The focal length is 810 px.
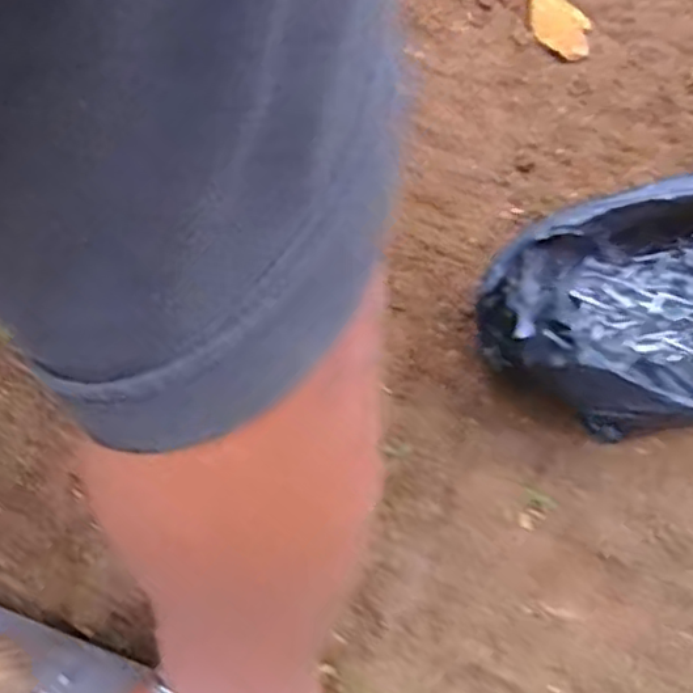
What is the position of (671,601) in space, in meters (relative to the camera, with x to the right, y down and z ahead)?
(0.165, 0.130, 0.414)

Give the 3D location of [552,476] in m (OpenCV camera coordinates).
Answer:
(0.111, 0.071, 0.440)

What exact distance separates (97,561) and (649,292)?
0.344 meters

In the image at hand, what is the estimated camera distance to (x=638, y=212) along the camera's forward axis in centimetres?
42.2

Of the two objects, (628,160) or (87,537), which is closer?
(87,537)

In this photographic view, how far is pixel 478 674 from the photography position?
15.51 inches

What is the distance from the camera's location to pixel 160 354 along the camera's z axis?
5.80 inches

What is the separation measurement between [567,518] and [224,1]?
0.373 m

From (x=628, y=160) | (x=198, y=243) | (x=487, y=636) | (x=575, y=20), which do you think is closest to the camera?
(x=198, y=243)

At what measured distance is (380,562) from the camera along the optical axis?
41.9 cm

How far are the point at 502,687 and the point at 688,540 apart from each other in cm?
12.7

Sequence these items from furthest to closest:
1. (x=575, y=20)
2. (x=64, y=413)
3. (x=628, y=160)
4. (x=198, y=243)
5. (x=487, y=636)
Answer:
(x=575, y=20) → (x=628, y=160) → (x=64, y=413) → (x=487, y=636) → (x=198, y=243)

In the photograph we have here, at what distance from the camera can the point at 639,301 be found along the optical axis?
1.569 feet

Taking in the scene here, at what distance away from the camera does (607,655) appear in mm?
400

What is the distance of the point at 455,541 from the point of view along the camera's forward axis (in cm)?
42.6

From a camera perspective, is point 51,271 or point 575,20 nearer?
point 51,271

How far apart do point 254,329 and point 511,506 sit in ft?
1.035

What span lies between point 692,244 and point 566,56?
6.64 inches

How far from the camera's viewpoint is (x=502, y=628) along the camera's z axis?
0.404 metres

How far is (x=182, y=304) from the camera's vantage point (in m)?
0.141

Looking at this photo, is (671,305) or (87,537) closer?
(87,537)

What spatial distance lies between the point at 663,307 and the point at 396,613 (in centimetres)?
23.2

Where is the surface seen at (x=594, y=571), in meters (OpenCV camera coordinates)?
(0.127, 0.116, 0.418)
